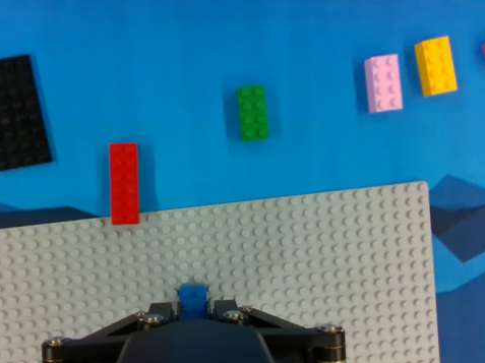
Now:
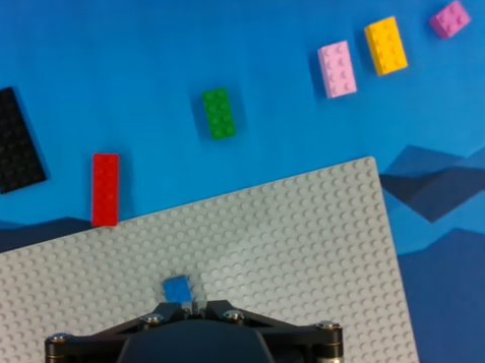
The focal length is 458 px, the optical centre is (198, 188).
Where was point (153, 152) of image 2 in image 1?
[174, 146]
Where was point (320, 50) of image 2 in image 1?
[368, 60]
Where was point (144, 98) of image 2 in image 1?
[173, 86]
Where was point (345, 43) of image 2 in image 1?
[395, 56]
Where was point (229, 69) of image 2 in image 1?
[268, 68]
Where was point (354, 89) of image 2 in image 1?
[400, 106]
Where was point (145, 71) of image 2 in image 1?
[178, 58]
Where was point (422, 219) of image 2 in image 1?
[453, 257]
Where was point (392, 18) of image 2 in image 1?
[446, 38]
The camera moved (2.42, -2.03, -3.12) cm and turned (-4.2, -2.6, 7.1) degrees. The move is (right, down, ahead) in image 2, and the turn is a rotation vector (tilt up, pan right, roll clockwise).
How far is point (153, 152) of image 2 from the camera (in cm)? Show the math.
Same point in image 1: (174, 146)
Lens distortion: small
Without the rotation = (174, 146) rotated by (4.2, 2.6, -7.1) degrees = (188, 114)
Parallax in y = 114 - 152 = -38 px
Pixels from centre = 114 - 188 = -74 px
Depth = (focal length * move down - pixels from centre * move ahead) / parallax = (458 * (-2.03) - (-74) * (-3.12)) / (-38) = (-929.74 - 230.88) / (-38) = -1160.62 / (-38) = 30.5 cm
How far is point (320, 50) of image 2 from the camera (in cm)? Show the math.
Same point in image 1: (368, 60)
Lens distortion: small
Without the rotation = (368, 60) rotated by (4.2, 2.6, -7.1) degrees = (377, -2)
Parallax in x = 377 - 320 = 57 px
Pixels from centre = 377 - 198 = 179 px
Depth = (focal length * move right - pixels from centre * move ahead) / parallax = (458 * 2.42 - 179 * (-3.12)) / 57 = (1108.36 - (-558.48)) / 57 = 1666.84 / 57 = 29.2 cm
